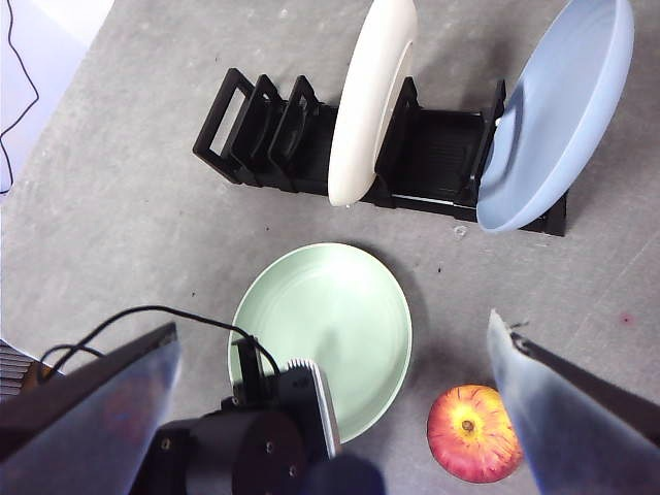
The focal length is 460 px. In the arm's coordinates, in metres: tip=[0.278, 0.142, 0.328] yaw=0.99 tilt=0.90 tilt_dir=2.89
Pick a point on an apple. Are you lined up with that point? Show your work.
Apple: at (470, 435)
Spot straight below the gripper: (462, 424)
Gap right in the image ≈ 0.005 m
Gap up in the image ≈ -0.008 m
Image right, in the arm's axes = (cos(yaw), sin(yaw)) = (cos(0.99), sin(0.99)) = (0.549, 0.836)
Image up, in the arm's axes = (-sin(yaw), cos(yaw)) = (-0.836, 0.549)
Move = gap right × image right + gap up × image up = 0.005 × (0.549, 0.836) + (-0.008) × (-0.836, 0.549) = (0.009, 0.000) m
New position = tip + move = (0.278, 0.142) + (0.009, 0.000) = (0.287, 0.142) m
Distance to move = √(0.009² + 0.000²) = 0.009 m
Lined up (within 0.02 m)? 0.009 < 0.02, so yes
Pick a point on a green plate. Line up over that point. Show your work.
Green plate: at (326, 304)
Spot straight below the gripper: (462, 424)
Gap right in the image ≈ -0.134 m
Gap up in the image ≈ 0.127 m
Image right, in the arm's axes = (cos(yaw), sin(yaw)) = (cos(0.99), sin(0.99)) = (0.549, 0.836)
Image up, in the arm's axes = (-sin(yaw), cos(yaw)) = (-0.836, 0.549)
Move = gap right × image right + gap up × image up = -0.134 × (0.549, 0.836) + 0.127 × (-0.836, 0.549) = (-0.180, -0.042) m
New position = tip + move = (0.278, 0.142) + (-0.180, -0.042) = (0.098, 0.100) m
Distance to move = √((-0.180)² + (-0.042)²) = 0.185 m
Lined up to begin with (within 0.02 m)? 0.185 ≥ 0.02, so no
